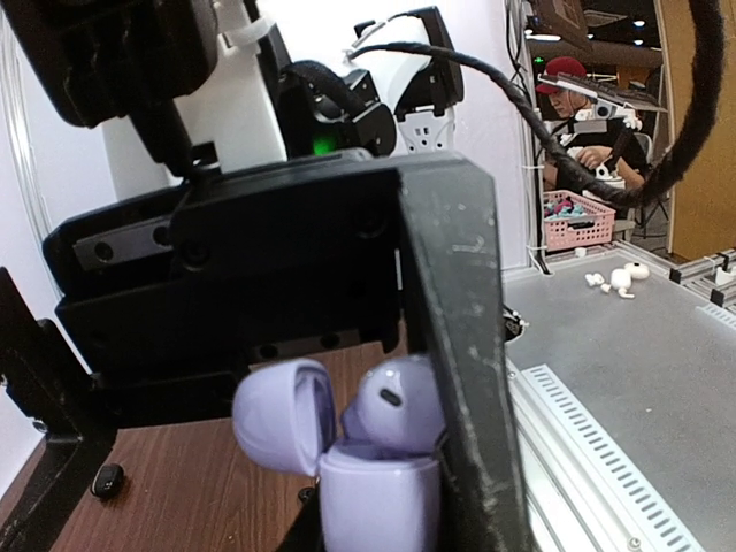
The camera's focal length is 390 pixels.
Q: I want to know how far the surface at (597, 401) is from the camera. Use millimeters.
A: 395 millimeters
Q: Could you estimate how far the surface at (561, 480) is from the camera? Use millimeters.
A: 314 millimeters
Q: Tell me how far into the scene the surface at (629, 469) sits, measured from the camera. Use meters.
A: 0.297 meters
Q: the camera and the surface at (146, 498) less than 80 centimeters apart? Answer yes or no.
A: Yes
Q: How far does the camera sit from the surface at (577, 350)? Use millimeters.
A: 496 millimeters
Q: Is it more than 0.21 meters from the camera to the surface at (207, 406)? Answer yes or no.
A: No
